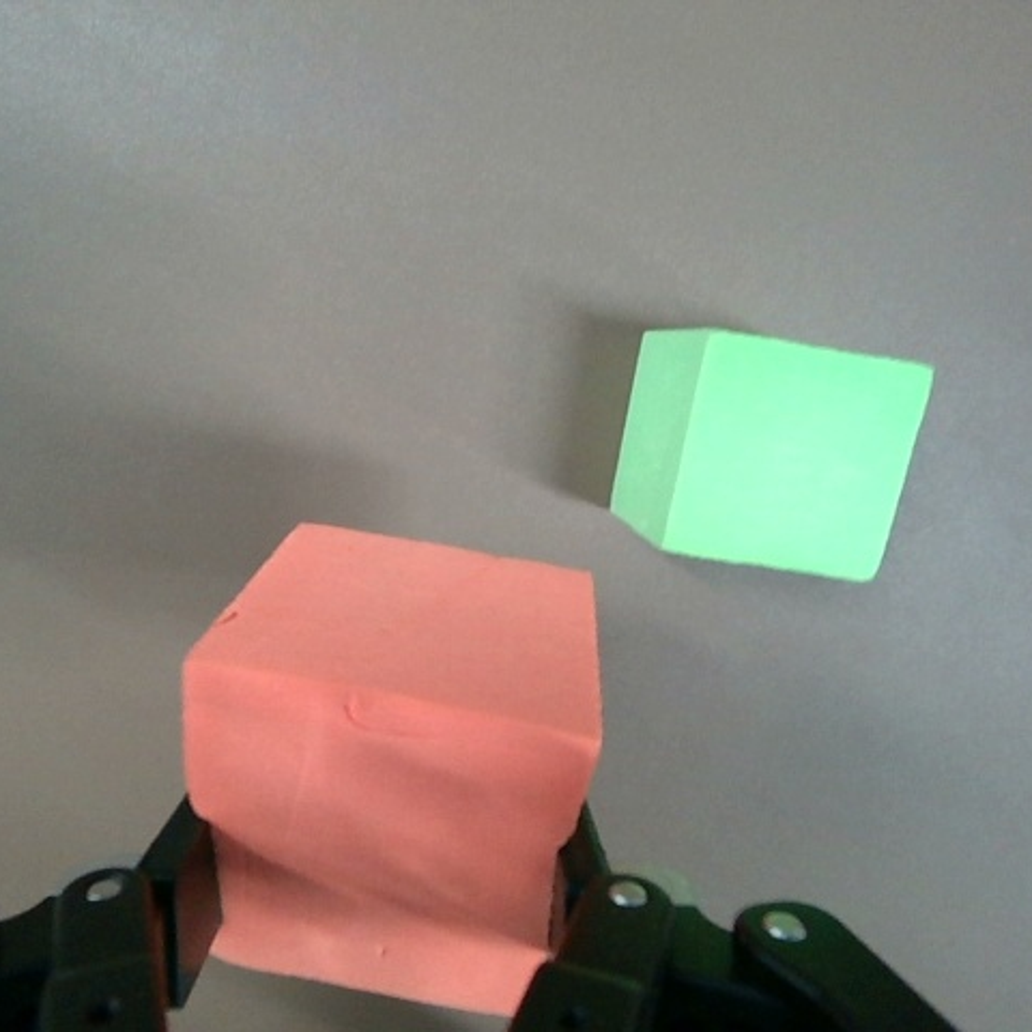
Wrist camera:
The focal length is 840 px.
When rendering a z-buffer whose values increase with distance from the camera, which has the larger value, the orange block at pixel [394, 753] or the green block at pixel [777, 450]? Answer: The green block
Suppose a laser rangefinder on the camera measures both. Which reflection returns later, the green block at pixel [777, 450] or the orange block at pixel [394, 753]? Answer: The green block
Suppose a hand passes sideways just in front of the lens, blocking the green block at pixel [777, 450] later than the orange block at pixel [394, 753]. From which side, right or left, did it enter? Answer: Left
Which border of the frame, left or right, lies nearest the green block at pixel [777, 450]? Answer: Right
